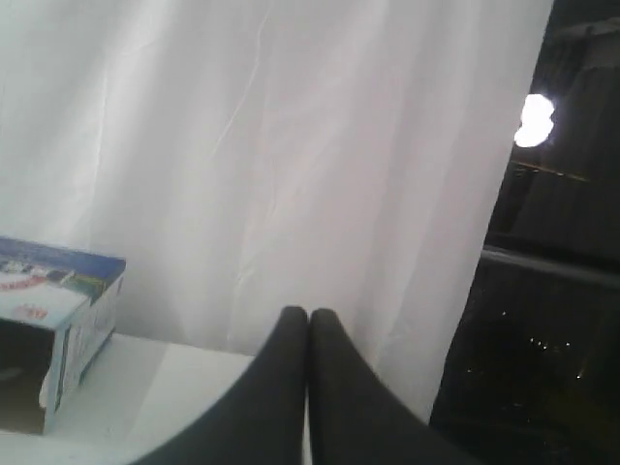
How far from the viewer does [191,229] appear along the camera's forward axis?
758 mm

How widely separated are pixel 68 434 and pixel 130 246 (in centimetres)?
29.8

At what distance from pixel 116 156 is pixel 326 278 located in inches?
14.98

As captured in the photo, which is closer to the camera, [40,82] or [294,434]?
[294,434]

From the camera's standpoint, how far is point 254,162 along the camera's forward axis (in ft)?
2.430

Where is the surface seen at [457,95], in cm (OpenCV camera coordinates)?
(22.5, -17.6, 72.5)

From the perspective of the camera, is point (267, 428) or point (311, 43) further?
point (311, 43)

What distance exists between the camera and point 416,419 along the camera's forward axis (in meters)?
0.066

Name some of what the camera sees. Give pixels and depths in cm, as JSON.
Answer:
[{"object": "box", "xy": [58, 334], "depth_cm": 49.7}]

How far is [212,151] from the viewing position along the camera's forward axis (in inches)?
28.71

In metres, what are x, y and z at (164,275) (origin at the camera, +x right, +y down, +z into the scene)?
(-0.234, 0.104, 0.776)

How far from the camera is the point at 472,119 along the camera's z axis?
740mm

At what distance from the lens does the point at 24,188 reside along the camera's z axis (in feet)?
2.373

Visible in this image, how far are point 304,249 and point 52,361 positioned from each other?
393mm

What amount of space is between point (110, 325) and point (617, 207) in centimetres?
138.9

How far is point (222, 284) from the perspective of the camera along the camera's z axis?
0.787 metres

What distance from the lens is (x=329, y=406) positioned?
2.84 inches
